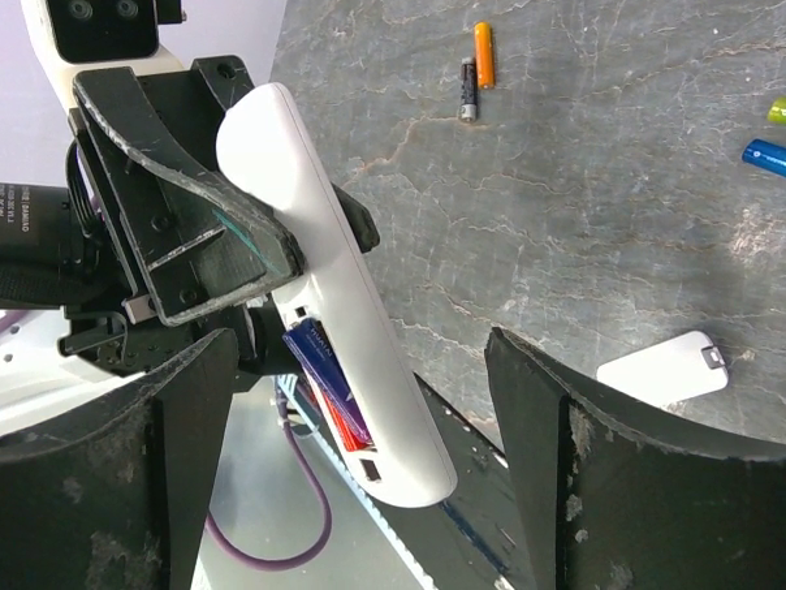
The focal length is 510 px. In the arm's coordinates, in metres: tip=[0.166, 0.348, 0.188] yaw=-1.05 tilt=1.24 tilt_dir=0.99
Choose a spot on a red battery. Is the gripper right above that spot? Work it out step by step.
Red battery: pixel (348, 423)
Going straight down, the gripper lands at: (638, 336)
Offset right in the image: about -0.015 m
Offset up in the image: about -0.026 m
Image right, in the arm's axes = (cos(yaw), sin(yaw)) = (cos(-1.05), sin(-1.05)) = (0.498, -0.867)
Image up, in the arm's axes = (-sin(yaw), cos(yaw)) = (0.867, 0.498)
Move = offset right * image right + offset up * image up = -0.015 * (0.498, -0.867) + (-0.026) * (0.867, 0.498) = (-0.030, 0.000) m
Goal = tip + move = (0.166, 0.348) + (-0.030, 0.000) = (0.136, 0.348) m
Distance to move = sqrt((-0.030)^2 + 0.000^2) = 0.030 m
Lined up (within 0.02 m)? 0.030 >= 0.02, so no
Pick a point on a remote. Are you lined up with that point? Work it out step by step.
Remote: pixel (344, 291)
Going straight down, the gripper lands at: (638, 336)
Offset right in the image: about -0.003 m
Offset up in the image: about 0.015 m
Image right, in the arm's axes = (cos(yaw), sin(yaw)) = (cos(-1.05), sin(-1.05)) = (0.498, -0.867)
Image up, in the arm's axes = (-sin(yaw), cos(yaw)) = (0.867, 0.498)
Move = offset right * image right + offset up * image up = -0.003 * (0.498, -0.867) + 0.015 * (0.867, 0.498) = (0.012, 0.010) m
Goal = tip + move = (0.166, 0.348) + (0.012, 0.010) = (0.178, 0.358) m
Distance to move = sqrt(0.012^2 + 0.010^2) = 0.016 m
Lined up (within 0.02 m)? 0.016 < 0.02, so yes
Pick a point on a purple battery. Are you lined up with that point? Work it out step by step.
Purple battery: pixel (323, 360)
Going straight down, the gripper lands at: (638, 336)
Offset right in the image: about -0.015 m
Offset up in the image: about -0.005 m
Image right, in the arm's axes = (cos(yaw), sin(yaw)) = (cos(-1.05), sin(-1.05)) = (0.498, -0.867)
Image up, in the arm's axes = (-sin(yaw), cos(yaw)) = (0.867, 0.498)
Move = offset right * image right + offset up * image up = -0.015 * (0.498, -0.867) + (-0.005) * (0.867, 0.498) = (-0.012, 0.011) m
Goal = tip + move = (0.166, 0.348) + (-0.012, 0.011) = (0.154, 0.359) m
Distance to move = sqrt((-0.012)^2 + 0.011^2) = 0.016 m
Lined up (within 0.02 m)? 0.016 < 0.02, so yes
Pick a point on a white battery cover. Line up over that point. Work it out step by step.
White battery cover: pixel (663, 369)
Going straight down, the gripper lands at: (638, 336)
Offset right in the image: about 0.013 m
Offset up in the image: about -0.016 m
Image right, in the arm's axes = (cos(yaw), sin(yaw)) = (cos(-1.05), sin(-1.05)) = (0.498, -0.867)
Image up, in the arm's axes = (-sin(yaw), cos(yaw)) = (0.867, 0.498)
Move = offset right * image right + offset up * image up = 0.013 * (0.498, -0.867) + (-0.016) * (0.867, 0.498) = (-0.007, -0.019) m
Goal = tip + move = (0.166, 0.348) + (-0.007, -0.019) = (0.159, 0.329) m
Distance to move = sqrt((-0.007)^2 + (-0.019)^2) = 0.02025 m
Lined up to begin with (within 0.02 m)? 0.02025 >= 0.02, so no
